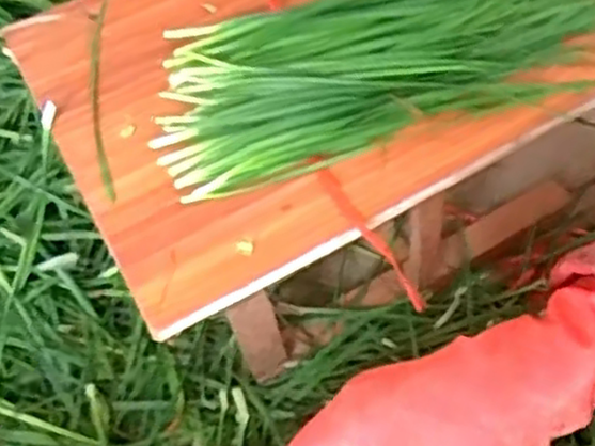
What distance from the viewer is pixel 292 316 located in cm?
85.4

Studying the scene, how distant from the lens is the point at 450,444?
0.956ft

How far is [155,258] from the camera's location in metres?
0.638

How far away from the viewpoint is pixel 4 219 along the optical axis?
2.864 ft

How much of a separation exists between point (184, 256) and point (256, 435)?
26.5 cm

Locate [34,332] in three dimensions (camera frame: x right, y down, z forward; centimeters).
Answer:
(-26.5, 11.2, 86.4)

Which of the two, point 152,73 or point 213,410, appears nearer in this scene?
point 152,73

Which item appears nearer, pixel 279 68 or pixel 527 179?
pixel 279 68

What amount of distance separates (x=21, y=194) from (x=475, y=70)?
19.71 inches

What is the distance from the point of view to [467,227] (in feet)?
2.977

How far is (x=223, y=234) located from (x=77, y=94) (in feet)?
0.700

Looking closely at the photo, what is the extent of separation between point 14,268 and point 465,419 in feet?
2.193

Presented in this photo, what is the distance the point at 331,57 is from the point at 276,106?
66 mm

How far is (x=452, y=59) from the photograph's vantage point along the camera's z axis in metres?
0.677

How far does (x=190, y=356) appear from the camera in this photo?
0.889 m

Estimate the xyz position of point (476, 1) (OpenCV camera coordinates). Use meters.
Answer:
(0.165, -0.205, 0.720)

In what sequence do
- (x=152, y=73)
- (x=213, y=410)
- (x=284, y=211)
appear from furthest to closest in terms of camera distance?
(x=213, y=410) > (x=152, y=73) > (x=284, y=211)

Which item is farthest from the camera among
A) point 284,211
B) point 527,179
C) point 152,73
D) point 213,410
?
point 527,179

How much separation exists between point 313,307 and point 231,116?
274 mm

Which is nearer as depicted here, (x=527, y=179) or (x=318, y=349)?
(x=318, y=349)

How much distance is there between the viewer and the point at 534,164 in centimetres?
95.8

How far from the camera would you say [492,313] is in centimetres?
85.5

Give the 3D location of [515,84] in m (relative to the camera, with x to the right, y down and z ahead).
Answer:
(0.188, -0.120, 0.673)
